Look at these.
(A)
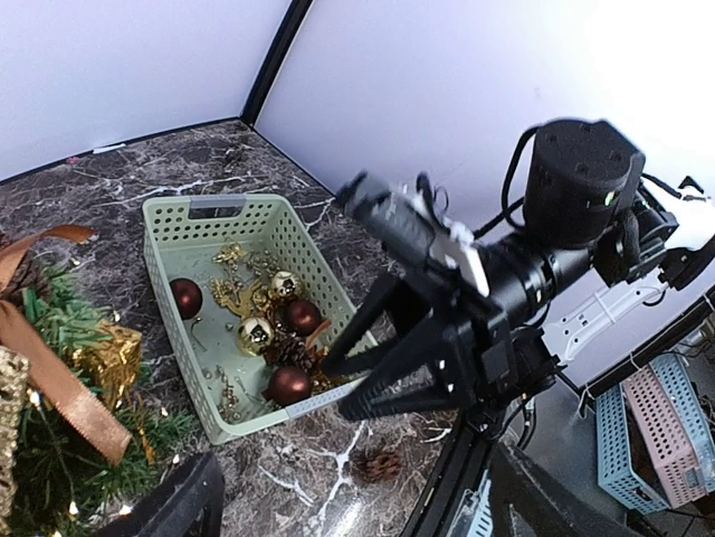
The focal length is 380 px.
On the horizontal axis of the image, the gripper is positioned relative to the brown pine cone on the right.
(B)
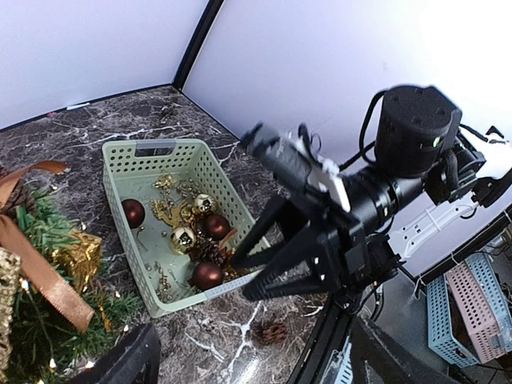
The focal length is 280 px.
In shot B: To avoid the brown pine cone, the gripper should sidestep right.
